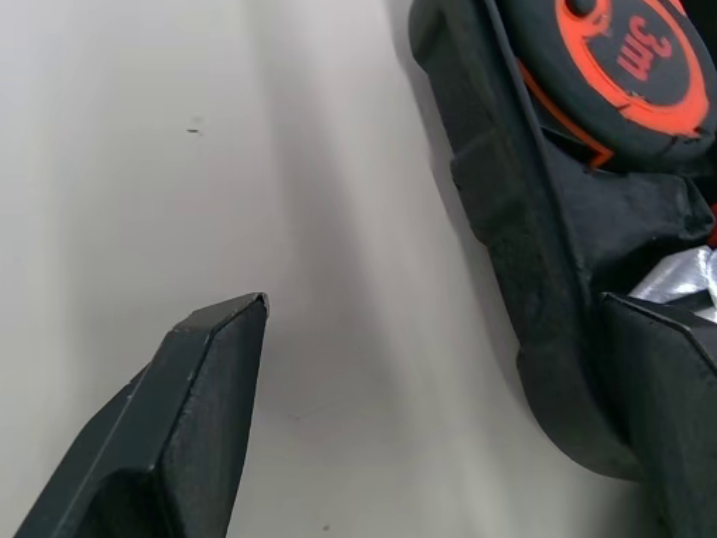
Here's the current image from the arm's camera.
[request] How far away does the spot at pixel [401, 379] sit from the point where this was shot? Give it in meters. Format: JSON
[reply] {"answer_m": 0.108}
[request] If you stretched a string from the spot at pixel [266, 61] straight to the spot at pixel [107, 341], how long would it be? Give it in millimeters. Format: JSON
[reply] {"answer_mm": 67}
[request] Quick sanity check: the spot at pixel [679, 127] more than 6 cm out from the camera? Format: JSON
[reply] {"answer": true}
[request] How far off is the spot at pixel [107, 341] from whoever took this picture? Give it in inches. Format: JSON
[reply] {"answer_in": 3.8}
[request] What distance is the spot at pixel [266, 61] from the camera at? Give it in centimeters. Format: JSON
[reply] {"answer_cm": 12.3}
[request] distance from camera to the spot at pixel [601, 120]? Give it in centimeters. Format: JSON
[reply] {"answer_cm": 10.7}
